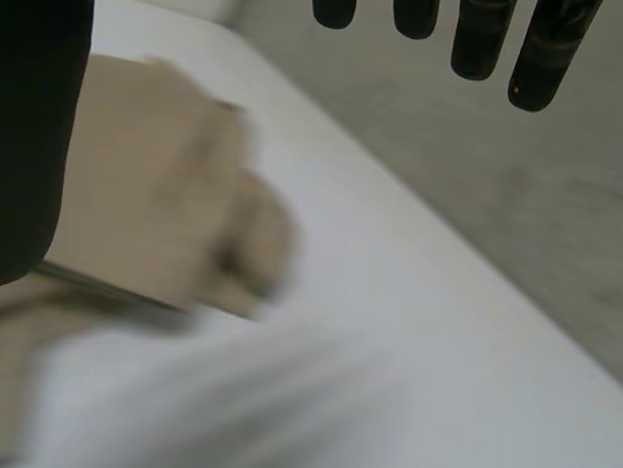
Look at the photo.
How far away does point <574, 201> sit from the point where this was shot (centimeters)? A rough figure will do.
about 65 cm
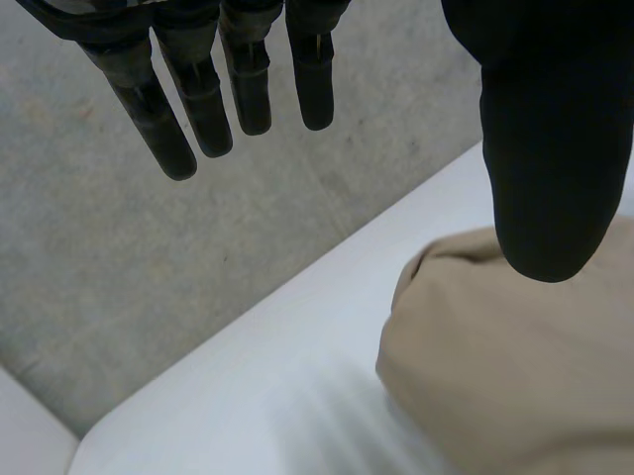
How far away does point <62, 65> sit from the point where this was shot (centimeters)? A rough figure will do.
about 56 cm
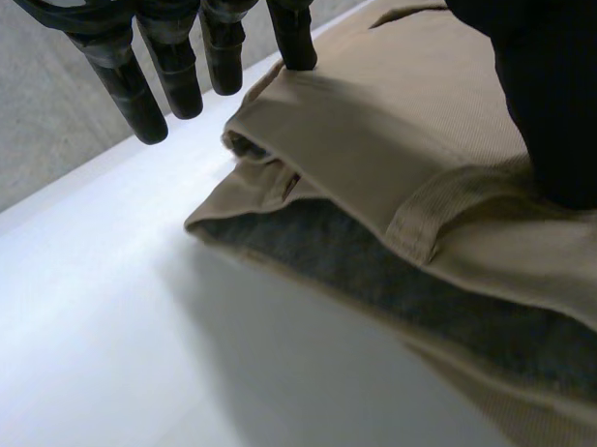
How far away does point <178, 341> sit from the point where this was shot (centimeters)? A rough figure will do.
about 27 cm
